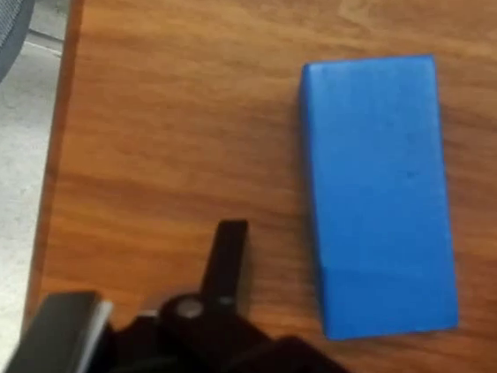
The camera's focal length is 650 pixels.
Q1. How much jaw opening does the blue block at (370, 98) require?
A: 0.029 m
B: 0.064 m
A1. A: 0.029 m

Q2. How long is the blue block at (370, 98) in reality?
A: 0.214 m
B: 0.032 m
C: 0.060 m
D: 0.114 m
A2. C: 0.060 m

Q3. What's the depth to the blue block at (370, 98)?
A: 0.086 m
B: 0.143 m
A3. B: 0.143 m

